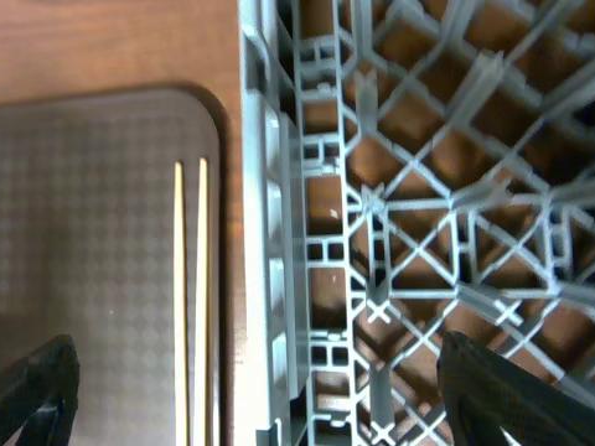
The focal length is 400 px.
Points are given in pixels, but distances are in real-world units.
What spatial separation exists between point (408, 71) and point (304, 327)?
0.590 ft

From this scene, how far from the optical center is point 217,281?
0.279 m

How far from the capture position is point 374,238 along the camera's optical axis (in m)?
0.261

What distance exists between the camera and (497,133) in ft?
0.852

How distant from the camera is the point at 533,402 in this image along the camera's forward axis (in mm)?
64

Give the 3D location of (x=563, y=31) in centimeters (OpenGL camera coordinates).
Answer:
(15.6, 11.3, -24.9)

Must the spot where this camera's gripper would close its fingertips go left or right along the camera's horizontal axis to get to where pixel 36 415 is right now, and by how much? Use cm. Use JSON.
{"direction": "left", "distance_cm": 4.1}

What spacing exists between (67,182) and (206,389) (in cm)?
20.1

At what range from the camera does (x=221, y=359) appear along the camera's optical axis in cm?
28.7

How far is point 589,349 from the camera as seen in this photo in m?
0.245

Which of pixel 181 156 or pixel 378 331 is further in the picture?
pixel 181 156

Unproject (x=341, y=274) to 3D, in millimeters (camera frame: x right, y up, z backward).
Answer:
(28, -34, -271)

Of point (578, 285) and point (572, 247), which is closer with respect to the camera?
point (578, 285)

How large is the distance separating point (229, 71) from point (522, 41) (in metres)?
0.194

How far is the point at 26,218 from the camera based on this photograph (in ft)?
1.059

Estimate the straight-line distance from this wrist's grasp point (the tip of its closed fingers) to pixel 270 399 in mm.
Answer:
103

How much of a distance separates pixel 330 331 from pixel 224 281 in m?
0.083

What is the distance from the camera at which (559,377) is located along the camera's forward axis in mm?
240

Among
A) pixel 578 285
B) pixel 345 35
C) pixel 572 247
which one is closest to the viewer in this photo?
pixel 578 285

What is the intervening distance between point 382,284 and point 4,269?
1.024 feet

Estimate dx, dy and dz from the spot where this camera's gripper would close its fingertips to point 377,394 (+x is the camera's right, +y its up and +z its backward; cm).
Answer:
(5.0, -5.6, -12.2)

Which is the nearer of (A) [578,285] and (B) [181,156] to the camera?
(A) [578,285]

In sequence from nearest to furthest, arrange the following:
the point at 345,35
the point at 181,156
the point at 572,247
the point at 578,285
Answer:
the point at 578,285 < the point at 572,247 < the point at 345,35 < the point at 181,156

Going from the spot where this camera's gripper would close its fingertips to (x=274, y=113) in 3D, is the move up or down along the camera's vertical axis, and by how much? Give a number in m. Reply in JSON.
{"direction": "up", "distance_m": 0.094}

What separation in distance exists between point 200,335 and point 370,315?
0.395 feet

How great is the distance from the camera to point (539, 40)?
10.03 inches

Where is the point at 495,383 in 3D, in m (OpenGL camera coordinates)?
(0.034, -0.028, -0.073)
